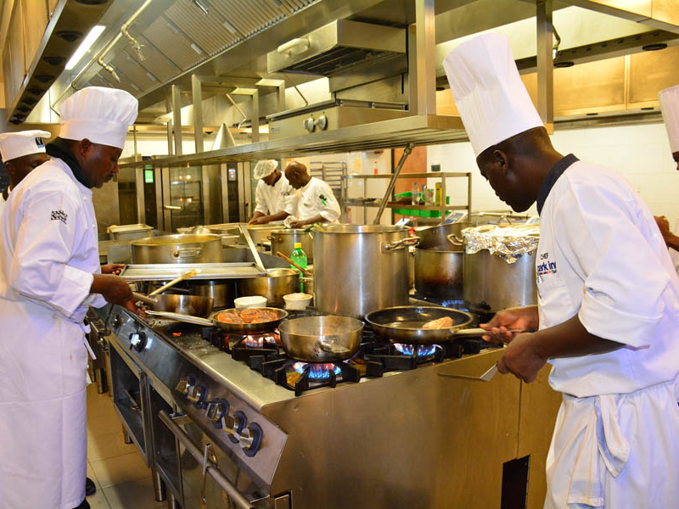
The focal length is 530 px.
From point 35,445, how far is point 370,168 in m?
7.16

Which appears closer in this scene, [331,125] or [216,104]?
[331,125]

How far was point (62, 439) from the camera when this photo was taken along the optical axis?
82.6 inches

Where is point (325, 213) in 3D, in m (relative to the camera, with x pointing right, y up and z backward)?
(-0.13, 0.37, -4.86)

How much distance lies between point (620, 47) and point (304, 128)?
1659 millimetres

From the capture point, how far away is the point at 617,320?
3.50 feet

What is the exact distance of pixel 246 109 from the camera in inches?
248

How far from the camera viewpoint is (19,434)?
6.77 ft

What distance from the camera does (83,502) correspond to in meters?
2.30

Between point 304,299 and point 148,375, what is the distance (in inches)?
28.2

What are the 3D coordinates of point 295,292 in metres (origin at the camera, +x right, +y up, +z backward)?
(-0.22, -0.19, -2.62)

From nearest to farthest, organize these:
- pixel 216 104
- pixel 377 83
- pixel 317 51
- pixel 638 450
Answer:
pixel 638 450
pixel 317 51
pixel 377 83
pixel 216 104

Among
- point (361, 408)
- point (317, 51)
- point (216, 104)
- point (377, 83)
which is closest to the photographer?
point (361, 408)

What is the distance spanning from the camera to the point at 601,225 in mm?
1099

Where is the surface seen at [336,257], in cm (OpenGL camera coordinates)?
(-1, -1, -202)

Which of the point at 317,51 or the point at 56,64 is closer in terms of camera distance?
the point at 317,51

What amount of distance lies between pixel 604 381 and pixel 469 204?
5.00 metres

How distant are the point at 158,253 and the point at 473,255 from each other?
174cm

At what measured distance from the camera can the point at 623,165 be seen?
15.8 feet

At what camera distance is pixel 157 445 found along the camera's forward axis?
2337 mm

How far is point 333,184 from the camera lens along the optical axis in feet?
28.7

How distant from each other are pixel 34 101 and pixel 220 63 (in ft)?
7.66
